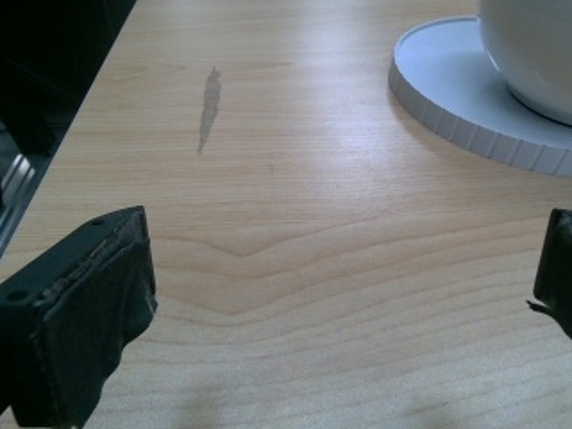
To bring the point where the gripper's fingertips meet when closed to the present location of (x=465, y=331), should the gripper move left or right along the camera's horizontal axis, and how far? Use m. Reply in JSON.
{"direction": "right", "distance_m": 0.045}

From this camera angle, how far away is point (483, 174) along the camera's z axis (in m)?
0.183

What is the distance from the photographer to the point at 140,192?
0.578 ft

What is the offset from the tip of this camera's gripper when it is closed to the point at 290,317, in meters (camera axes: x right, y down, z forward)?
(-0.013, 0.027, 0.019)

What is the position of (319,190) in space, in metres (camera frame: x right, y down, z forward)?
(0.015, -0.011, 0.176)

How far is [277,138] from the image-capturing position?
0.205 m

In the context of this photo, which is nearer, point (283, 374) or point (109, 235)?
point (109, 235)

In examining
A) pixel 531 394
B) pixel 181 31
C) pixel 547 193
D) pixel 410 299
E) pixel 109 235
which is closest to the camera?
pixel 109 235

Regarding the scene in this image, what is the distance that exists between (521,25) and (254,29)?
0.655 ft

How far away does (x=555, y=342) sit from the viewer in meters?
0.123

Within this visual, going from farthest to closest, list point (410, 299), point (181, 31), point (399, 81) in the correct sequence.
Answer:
1. point (181, 31)
2. point (399, 81)
3. point (410, 299)

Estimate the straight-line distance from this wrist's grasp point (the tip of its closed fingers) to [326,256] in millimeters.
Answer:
38

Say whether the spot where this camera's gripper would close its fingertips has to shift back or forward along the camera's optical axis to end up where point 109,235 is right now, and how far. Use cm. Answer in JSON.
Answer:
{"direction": "back", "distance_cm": 3.6}

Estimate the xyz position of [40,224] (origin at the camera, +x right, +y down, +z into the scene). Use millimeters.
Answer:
(-101, 4, 163)

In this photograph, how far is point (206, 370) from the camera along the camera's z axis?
0.393ft

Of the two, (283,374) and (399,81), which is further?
(399,81)

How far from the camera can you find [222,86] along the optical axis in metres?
0.243

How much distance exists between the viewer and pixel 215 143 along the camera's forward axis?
201 millimetres

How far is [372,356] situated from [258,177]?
9.6cm

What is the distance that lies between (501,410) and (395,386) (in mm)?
31

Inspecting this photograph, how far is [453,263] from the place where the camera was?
147 millimetres

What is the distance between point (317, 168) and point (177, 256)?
77 mm

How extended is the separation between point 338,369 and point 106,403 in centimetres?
6.9

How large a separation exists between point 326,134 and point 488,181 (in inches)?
3.30

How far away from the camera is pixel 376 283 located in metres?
0.141

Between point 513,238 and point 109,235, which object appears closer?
point 109,235

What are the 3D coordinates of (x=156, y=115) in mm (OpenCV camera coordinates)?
(-72, -55, 220)
